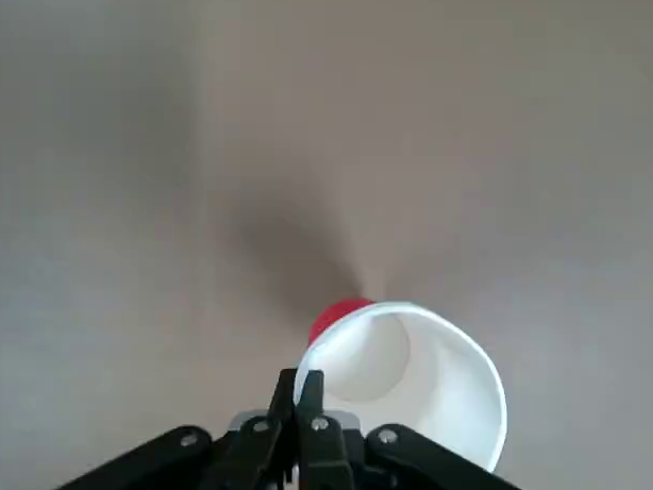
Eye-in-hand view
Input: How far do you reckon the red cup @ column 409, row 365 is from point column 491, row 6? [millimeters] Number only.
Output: 218
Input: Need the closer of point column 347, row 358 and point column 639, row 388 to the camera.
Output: point column 347, row 358
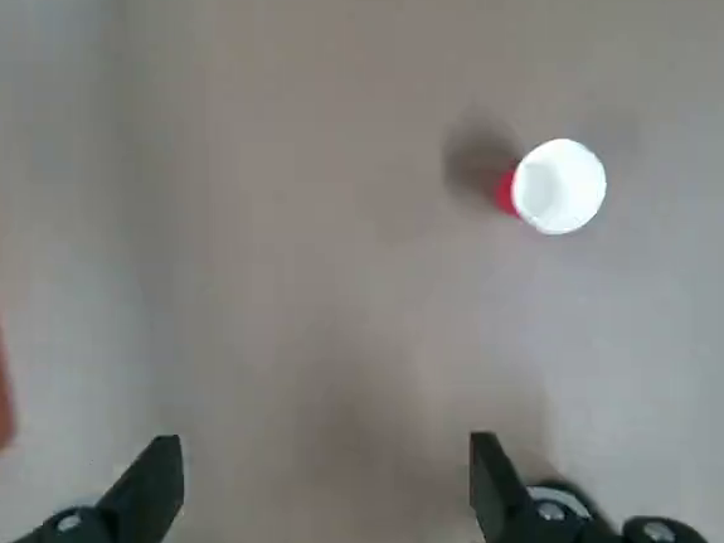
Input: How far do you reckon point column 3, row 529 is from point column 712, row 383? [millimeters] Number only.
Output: 760
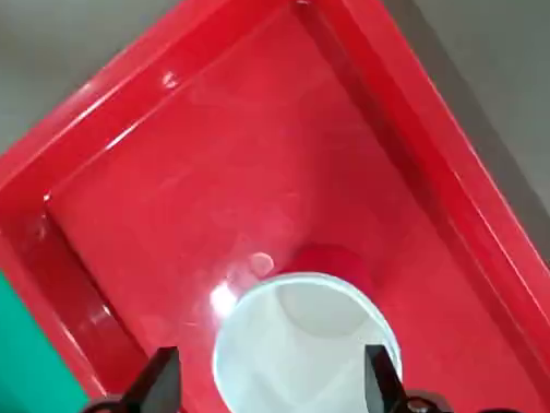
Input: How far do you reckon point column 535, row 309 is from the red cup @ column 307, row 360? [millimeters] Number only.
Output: 118
